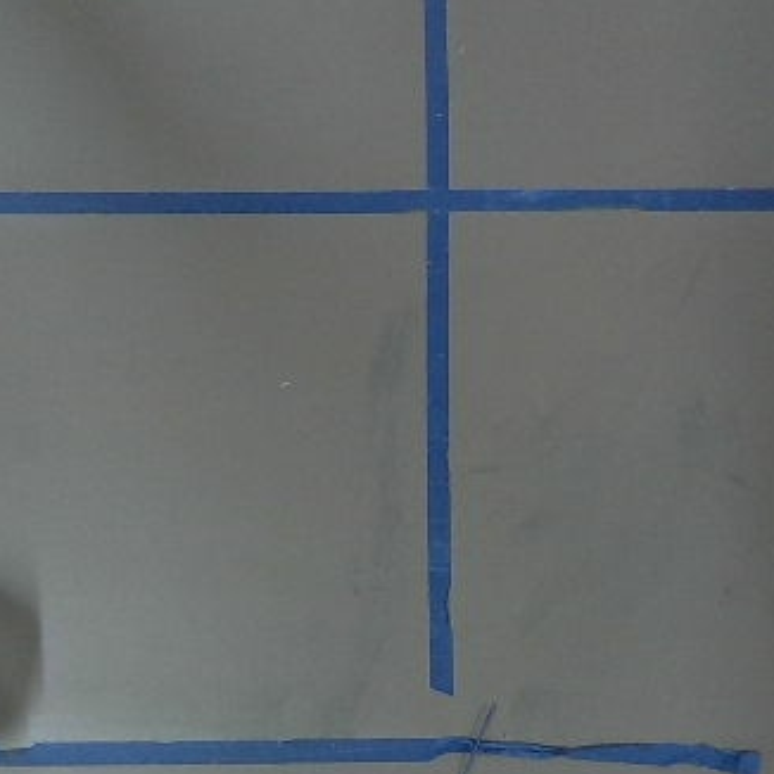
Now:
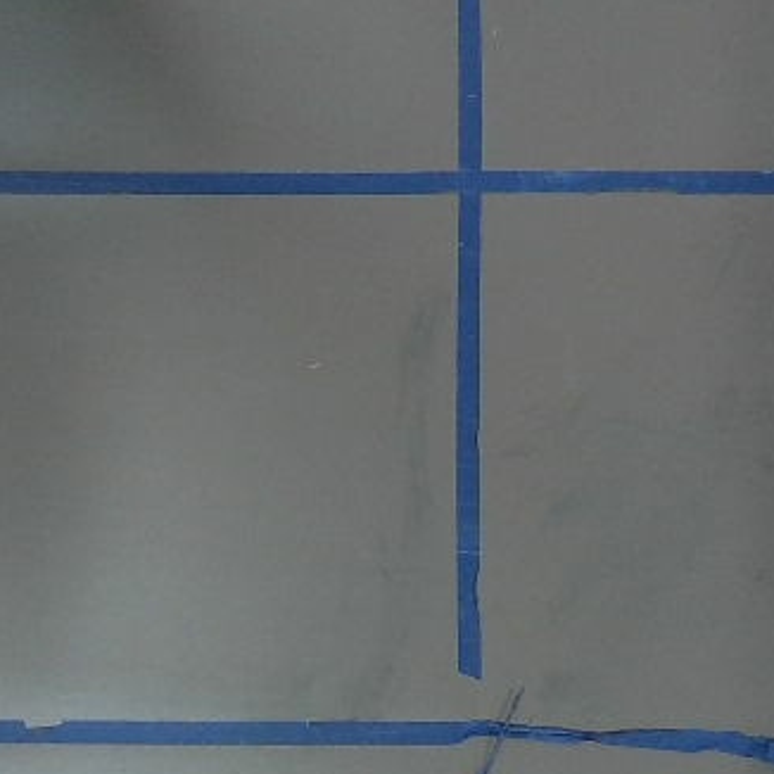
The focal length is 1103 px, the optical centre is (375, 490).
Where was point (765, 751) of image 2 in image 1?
[736, 764]
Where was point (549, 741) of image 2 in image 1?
[522, 757]
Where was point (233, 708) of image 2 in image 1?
[206, 728]
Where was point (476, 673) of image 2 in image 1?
[448, 689]
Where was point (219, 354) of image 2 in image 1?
[189, 374]
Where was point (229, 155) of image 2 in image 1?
[197, 175]
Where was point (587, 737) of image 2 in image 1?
[559, 752]
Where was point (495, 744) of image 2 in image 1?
[468, 760]
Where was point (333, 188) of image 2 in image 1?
[301, 207]
